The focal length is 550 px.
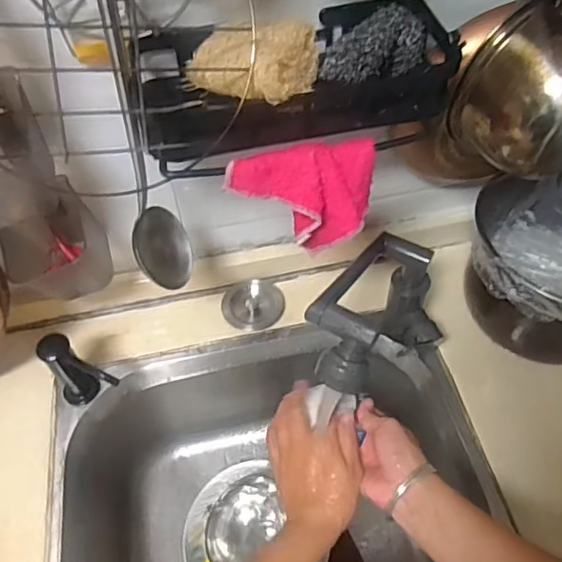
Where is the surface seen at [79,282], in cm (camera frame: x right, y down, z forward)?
(-24.5, 0.2, 66.8)

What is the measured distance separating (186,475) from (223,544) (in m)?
0.186

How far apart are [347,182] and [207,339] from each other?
38.0 cm

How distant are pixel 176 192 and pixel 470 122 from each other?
37.2 centimetres

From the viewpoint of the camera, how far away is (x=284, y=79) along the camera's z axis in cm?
45.5

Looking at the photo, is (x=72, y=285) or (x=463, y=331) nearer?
(x=72, y=285)

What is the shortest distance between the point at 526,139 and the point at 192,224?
42.9 cm

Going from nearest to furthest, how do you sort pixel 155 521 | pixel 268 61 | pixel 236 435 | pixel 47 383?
pixel 268 61 → pixel 47 383 → pixel 155 521 → pixel 236 435

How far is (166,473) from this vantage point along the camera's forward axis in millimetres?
842

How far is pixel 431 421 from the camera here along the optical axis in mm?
716

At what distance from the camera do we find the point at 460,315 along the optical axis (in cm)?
76.5

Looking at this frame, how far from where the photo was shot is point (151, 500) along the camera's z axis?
32.19 inches

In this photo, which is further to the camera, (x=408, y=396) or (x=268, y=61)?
(x=408, y=396)

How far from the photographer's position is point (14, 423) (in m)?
0.707

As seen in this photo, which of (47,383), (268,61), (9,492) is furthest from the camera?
(47,383)

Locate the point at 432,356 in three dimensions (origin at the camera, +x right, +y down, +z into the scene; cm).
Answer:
(19.9, 9.8, 72.2)

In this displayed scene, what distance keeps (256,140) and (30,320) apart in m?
0.424

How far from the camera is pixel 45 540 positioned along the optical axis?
613 mm

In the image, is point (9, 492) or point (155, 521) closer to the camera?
point (9, 492)

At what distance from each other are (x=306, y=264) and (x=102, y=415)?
0.354 meters

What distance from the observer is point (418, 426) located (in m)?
0.729

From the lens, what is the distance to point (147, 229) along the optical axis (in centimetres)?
58.1

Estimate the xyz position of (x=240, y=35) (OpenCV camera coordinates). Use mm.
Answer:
(-35, -209, 468)
